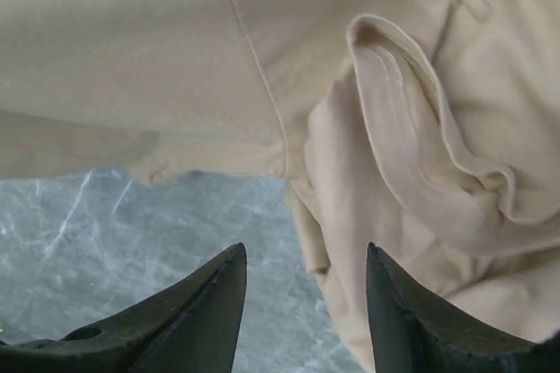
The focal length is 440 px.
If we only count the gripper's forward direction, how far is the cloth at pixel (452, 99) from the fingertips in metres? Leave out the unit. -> 0.100
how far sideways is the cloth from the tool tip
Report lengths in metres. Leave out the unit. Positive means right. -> +0.072
